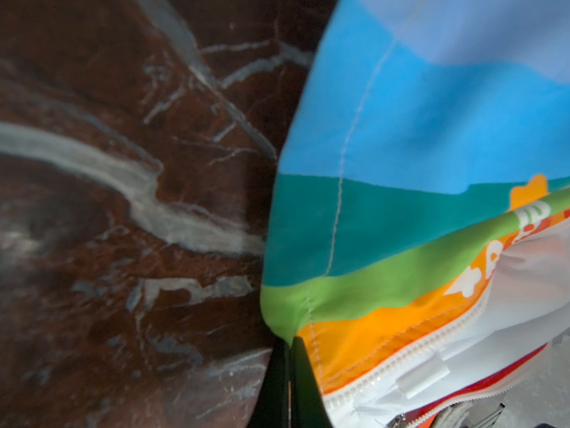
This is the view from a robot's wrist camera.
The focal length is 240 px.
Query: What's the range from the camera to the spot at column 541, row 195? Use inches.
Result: Approximately 3.9in.
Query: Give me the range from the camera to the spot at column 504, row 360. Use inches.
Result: Approximately 6.7in.
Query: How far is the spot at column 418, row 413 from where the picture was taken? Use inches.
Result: Approximately 7.9in.
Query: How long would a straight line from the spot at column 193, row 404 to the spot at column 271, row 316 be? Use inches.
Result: Approximately 1.8in.
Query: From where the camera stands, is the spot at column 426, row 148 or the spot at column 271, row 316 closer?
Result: The spot at column 426, row 148.
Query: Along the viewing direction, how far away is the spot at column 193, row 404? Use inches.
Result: Approximately 3.6in.
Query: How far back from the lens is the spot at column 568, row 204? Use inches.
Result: Approximately 4.5in.
